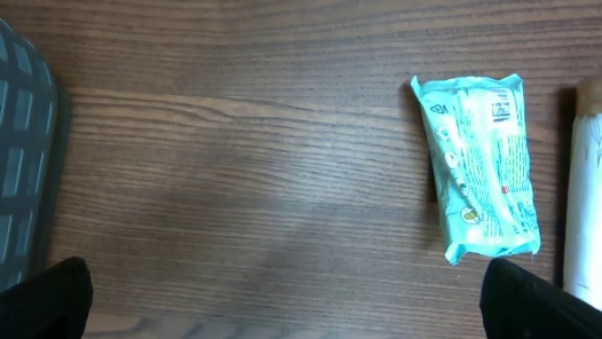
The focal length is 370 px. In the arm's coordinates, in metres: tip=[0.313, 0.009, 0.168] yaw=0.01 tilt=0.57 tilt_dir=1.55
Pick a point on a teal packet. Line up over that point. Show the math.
Teal packet: at (481, 164)
Where the gripper would land: (274, 221)
Error right in the picture ≈ 0.138 m
Error up in the picture ≈ 0.042 m
Picture right, in the arm's axes = (cos(yaw), sin(yaw)) = (cos(0.01), sin(0.01)) = (1.000, 0.010)
Picture up, in the arm's axes = (-sin(yaw), cos(yaw)) = (-0.010, 1.000)
Move = error right × picture right + error up × picture up = 0.138 × (1.000, 0.010) + 0.042 × (-0.010, 1.000) = (0.138, 0.043) m
Goal = tip + move = (0.313, 0.009) + (0.138, 0.043) = (0.451, 0.052) m
Length of the move = √(0.138² + 0.043²) = 0.145 m
Already lined up (within 0.02 m)? 0.145 ≥ 0.02, so no
